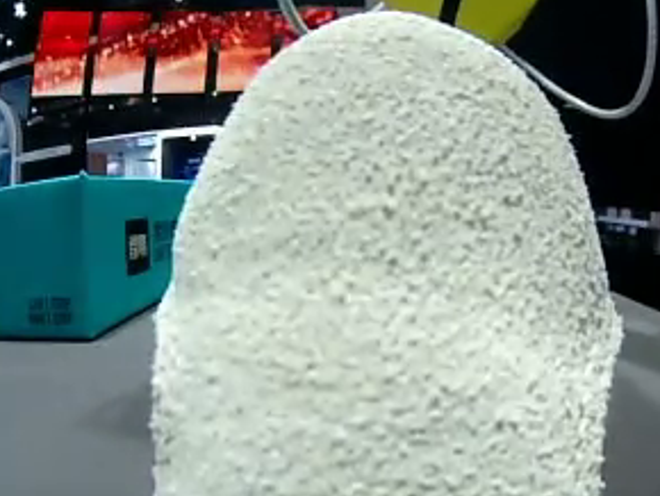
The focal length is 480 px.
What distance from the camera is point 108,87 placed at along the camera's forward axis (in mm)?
5226

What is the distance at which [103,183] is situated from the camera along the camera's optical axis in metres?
0.399

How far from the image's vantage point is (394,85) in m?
0.066

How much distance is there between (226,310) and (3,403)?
28.1 cm

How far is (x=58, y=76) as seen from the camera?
5.072 meters

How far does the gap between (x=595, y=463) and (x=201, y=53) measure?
601.1 cm

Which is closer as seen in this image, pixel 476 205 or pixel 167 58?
pixel 476 205

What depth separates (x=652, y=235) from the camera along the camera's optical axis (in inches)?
92.78

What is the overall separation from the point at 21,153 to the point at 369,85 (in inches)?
262.14

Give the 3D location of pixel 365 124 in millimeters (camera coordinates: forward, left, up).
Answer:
(65, -4, 17)

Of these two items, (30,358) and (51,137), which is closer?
(30,358)

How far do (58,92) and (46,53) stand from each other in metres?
0.588

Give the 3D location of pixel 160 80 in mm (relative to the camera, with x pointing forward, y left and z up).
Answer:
(5318, 2054, 2054)

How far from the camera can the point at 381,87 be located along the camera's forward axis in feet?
0.216

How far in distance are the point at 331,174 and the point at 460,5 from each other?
0.083 meters

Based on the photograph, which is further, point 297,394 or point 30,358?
point 30,358

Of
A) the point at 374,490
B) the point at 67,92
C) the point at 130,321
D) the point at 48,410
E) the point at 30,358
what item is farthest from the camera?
the point at 67,92

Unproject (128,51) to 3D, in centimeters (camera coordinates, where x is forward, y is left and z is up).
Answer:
(519.0, 248.4, 246.8)

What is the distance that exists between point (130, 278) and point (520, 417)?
464 millimetres

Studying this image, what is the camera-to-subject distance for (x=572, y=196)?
0.210 ft

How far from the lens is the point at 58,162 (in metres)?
5.302

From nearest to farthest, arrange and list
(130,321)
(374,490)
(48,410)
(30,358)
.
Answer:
(374,490)
(48,410)
(30,358)
(130,321)

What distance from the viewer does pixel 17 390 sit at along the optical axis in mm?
267
